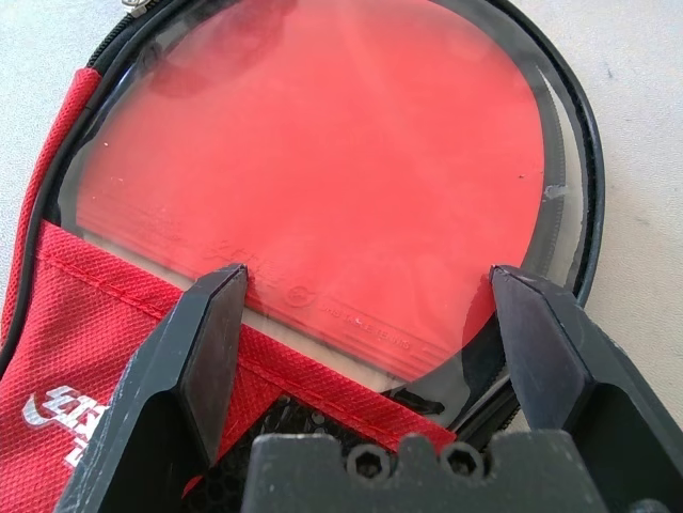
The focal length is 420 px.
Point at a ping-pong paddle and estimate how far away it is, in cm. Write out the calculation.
Location: (330, 171)
Endpoints: (160, 69), (528, 243)
Size in pixels = √((528 - 160)² + (243 - 69)²) = 407 px
True size ≈ 14.8 cm
Depth = focal length × true size / size in pixels = 420 × 14.8 / 407 = 15.3 cm
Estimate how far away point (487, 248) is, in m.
0.139
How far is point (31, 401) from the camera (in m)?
0.107
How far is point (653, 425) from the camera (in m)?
0.066
